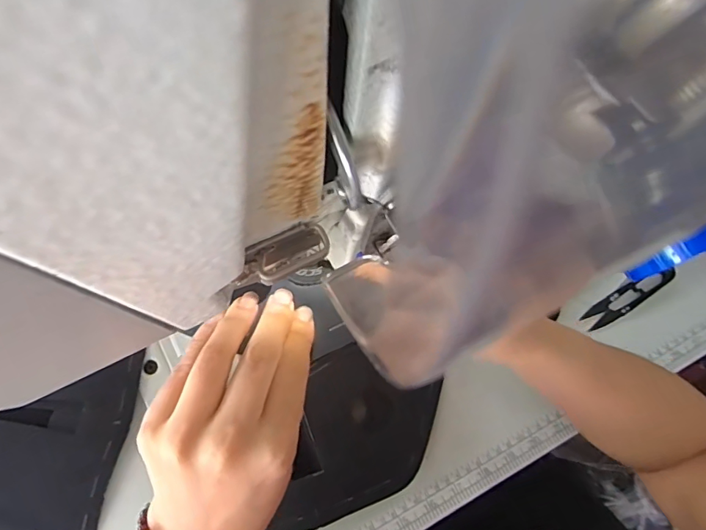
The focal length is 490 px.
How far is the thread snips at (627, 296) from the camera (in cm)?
44.9
